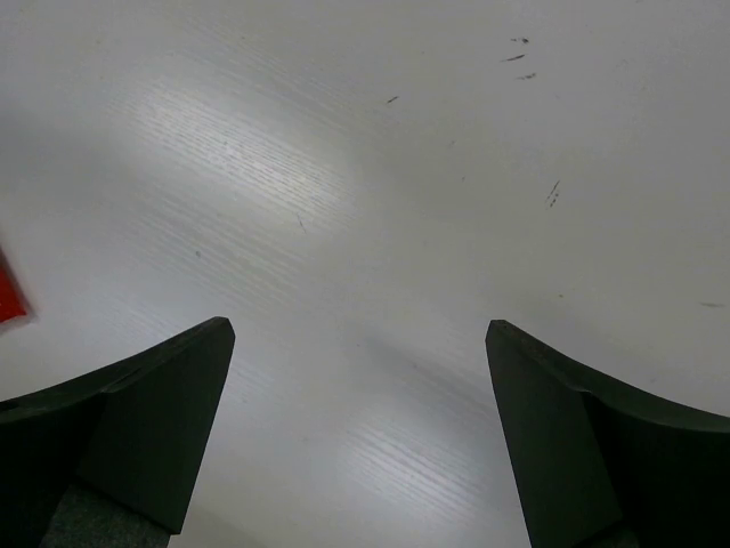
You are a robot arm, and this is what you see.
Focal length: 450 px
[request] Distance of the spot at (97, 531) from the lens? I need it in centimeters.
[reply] The depth is 8.0 centimeters.
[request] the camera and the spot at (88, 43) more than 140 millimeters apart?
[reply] Yep.
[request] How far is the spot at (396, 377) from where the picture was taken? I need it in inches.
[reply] 11.4 inches.
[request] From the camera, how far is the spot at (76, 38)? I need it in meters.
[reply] Roughly 0.289 meters from the viewpoint.
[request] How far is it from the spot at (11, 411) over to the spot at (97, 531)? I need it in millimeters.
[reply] 27 millimeters or so.
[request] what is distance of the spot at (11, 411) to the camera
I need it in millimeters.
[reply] Roughly 72 millimeters from the viewpoint.
